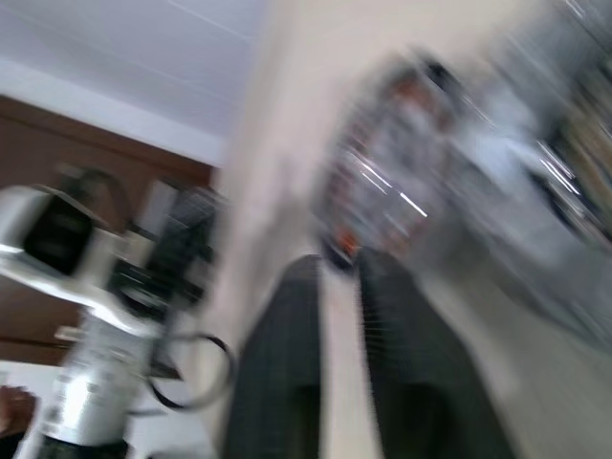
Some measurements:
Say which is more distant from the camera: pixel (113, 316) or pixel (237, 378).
pixel (113, 316)
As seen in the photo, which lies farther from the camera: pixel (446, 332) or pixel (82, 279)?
pixel (82, 279)
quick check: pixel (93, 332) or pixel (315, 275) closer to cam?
pixel (315, 275)
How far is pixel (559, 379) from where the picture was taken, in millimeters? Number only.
97
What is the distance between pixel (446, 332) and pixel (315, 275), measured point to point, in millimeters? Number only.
29
